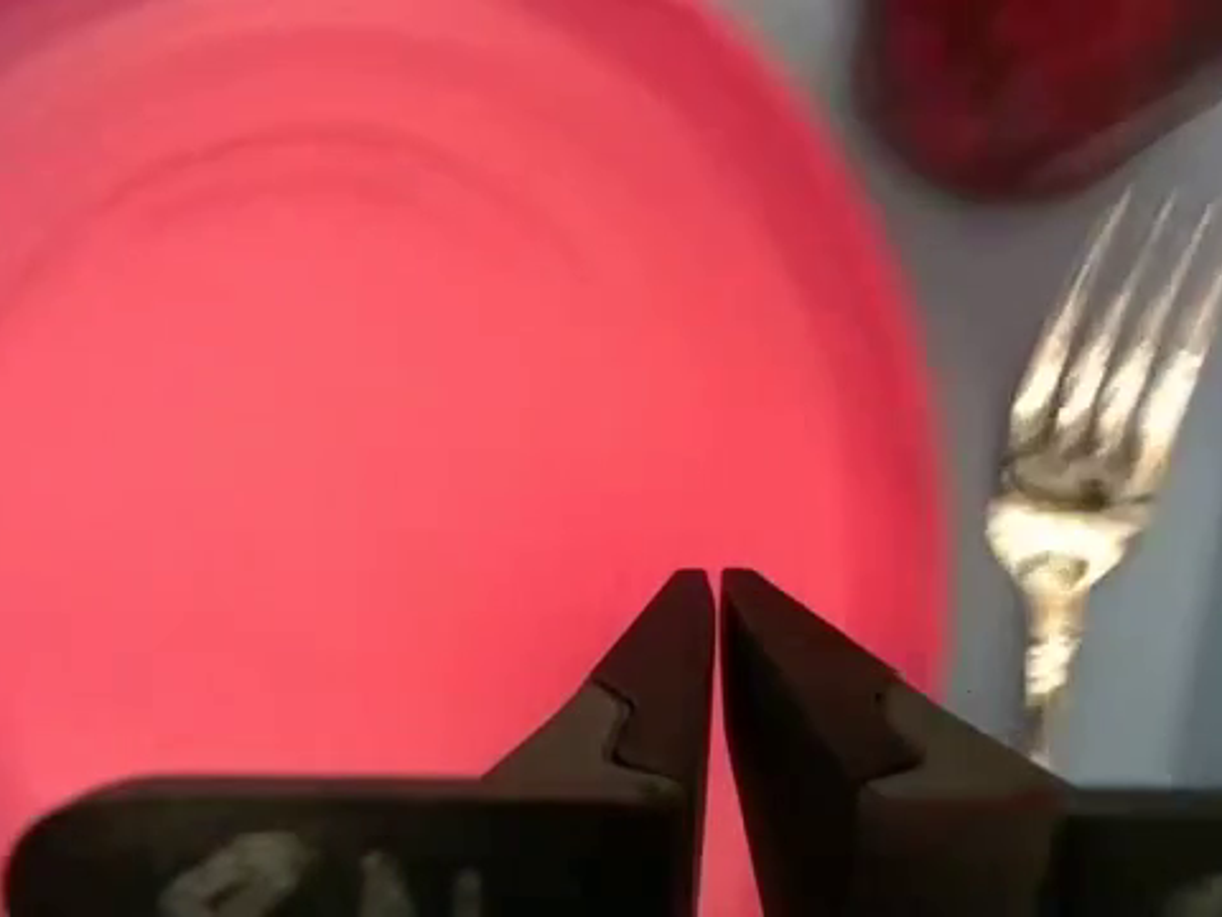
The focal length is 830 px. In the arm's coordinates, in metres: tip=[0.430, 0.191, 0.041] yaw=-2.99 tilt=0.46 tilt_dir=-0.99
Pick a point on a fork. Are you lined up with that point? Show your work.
Fork: pixel (1075, 444)
Going straight down, the gripper lands at: (746, 573)
Error right in the picture ≈ 0.058 m
Error up in the picture ≈ 0.023 m
Picture right, in the arm's axes = (cos(yaw), sin(yaw)) = (cos(-2.99), sin(-2.99)) = (-0.989, -0.151)
Picture up, in the arm's axes = (-sin(yaw), cos(yaw)) = (0.151, -0.989)
Move = error right * picture right + error up * picture up = 0.058 * (-0.989, -0.151) + 0.023 * (0.151, -0.989) = (-0.054, -0.032) m
Target = tip + move = (0.430, 0.191) + (-0.054, -0.032) = (0.376, 0.159) m
Length of the move = sqrt((-0.054)^2 + (-0.032)^2) = 0.063 m
Lined up (within 0.02 m)? 0.063 >= 0.02, so no
